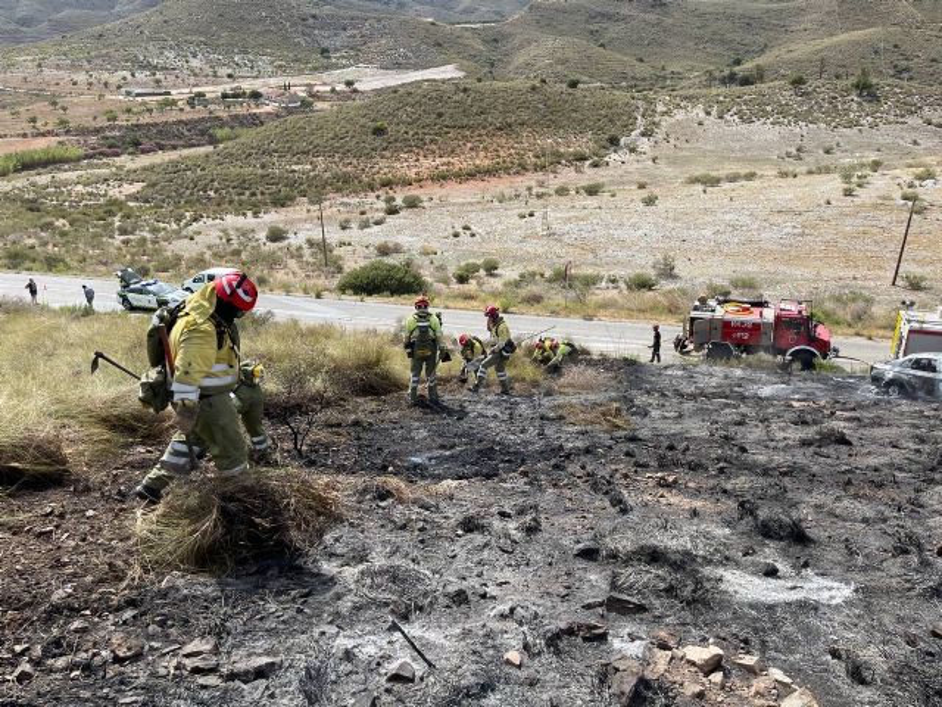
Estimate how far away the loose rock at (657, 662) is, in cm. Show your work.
Endpoints: (663, 650), (653, 679)
Physical span ≈ 20.3 cm
Apparent span = sqrt((663 - 653)^2 + (679 - 650)^2) = 31 px
Focal length ≈ 760 px
Distance from the camera = focal length * physical span / apparent span = 760 * 20.3 / 31 = 497.7 cm
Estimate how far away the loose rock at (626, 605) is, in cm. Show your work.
Endpoints: (604, 600), (647, 611)
Physical span ≈ 32.8 cm
Apparent span = sqrt((647 - 604)^2 + (611 - 600)^2) = 44 px
Distance from the camera = focal length * physical span / apparent span = 760 * 32.8 / 44 = 566.5 cm
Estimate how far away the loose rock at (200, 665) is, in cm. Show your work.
Endpoints: (182, 666), (219, 662)
Physical span ≈ 22.9 cm
Apparent span = sqrt((219 - 182)^2 + (666 - 662)^2) = 37 px
Distance from the camera = focal length * physical span / apparent span = 760 * 22.9 / 37 = 470.4 cm
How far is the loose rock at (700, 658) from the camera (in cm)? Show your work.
Endpoints: (681, 655), (724, 655)
Physical span ≈ 27.9 cm
Apparent span = 724 - 681 = 43 px
Distance from the camera = focal length * physical span / apparent span = 760 * 27.9 / 43 = 493.1 cm
